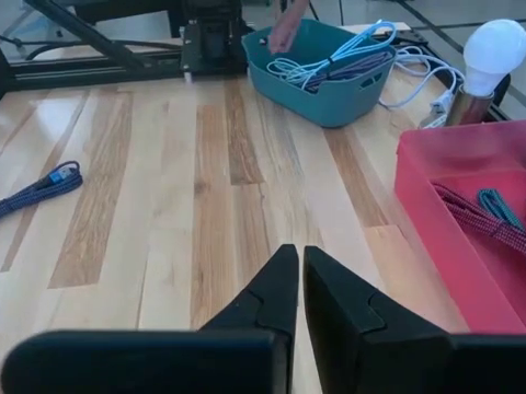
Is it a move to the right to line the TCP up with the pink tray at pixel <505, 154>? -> Yes.
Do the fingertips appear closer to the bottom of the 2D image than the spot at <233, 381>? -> No.
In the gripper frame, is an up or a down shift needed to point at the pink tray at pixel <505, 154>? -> down
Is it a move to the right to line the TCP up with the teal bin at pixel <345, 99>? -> Yes.
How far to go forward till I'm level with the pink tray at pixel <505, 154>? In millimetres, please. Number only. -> 311
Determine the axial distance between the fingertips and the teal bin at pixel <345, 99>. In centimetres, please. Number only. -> 38.3
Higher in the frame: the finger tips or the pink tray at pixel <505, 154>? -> The pink tray at pixel <505, 154>.
